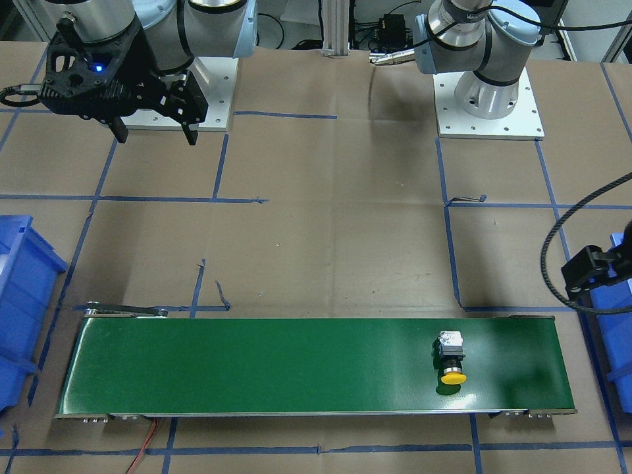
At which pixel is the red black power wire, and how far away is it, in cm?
(149, 438), 72.6 cm
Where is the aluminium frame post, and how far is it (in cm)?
(336, 13), 108.9 cm
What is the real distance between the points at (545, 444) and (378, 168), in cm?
63.2
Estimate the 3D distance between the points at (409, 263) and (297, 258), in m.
0.221
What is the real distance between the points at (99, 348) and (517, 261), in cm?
76.7
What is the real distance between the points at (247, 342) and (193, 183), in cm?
41.4
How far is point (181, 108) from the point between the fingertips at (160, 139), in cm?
6.6
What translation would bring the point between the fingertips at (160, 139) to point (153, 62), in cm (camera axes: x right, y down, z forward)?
4.2, -6.0, -10.9
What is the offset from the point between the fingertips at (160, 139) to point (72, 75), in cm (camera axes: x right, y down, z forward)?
-0.2, -2.2, -17.7
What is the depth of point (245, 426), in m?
0.744
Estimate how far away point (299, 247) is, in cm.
91.4
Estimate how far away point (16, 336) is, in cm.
74.0
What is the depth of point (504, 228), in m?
0.961
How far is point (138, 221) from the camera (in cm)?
93.2
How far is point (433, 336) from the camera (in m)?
0.767
